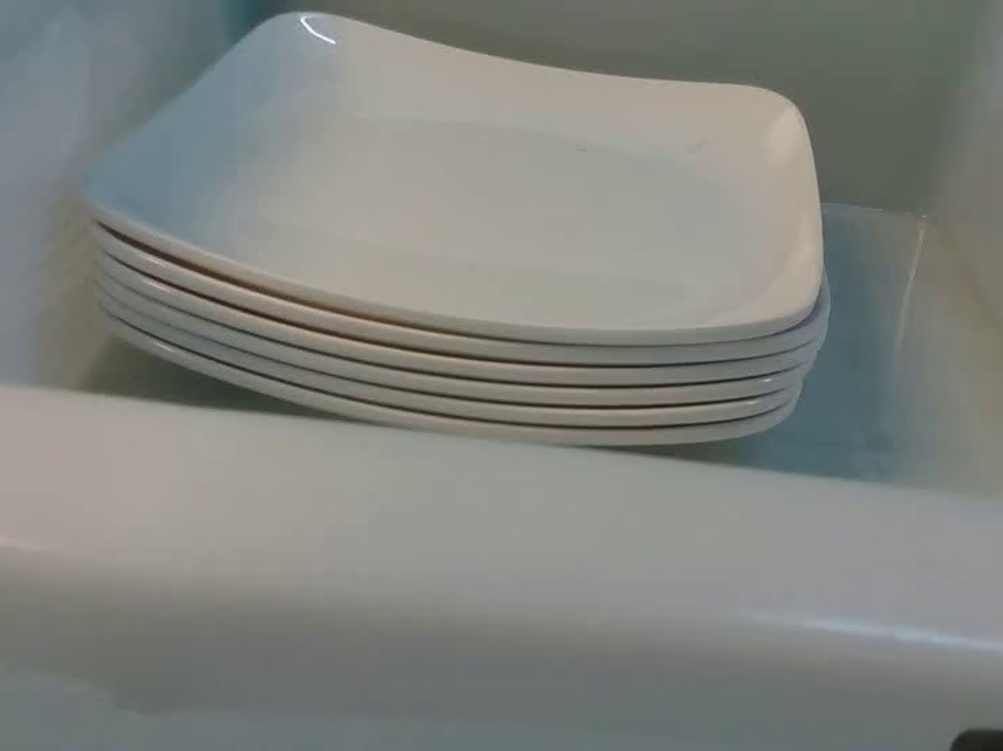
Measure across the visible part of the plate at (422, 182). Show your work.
Physical size ≈ 23.3 cm
Edges: (137, 130), (821, 246)
Apparent size = √((821 − 137)² + (246 − 130)²) = 694 px
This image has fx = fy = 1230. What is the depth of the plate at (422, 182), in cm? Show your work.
Distance = focal length × physical size / apparent size = 1230 × 23.3 / 694 = 41.3 cm
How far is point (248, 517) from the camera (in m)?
0.131
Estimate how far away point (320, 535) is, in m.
0.131
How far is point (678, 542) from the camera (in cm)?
13.6
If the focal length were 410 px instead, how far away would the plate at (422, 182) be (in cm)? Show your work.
Distance = focal length × physical size / apparent size = 410 × 23.3 / 694 = 13.8 cm
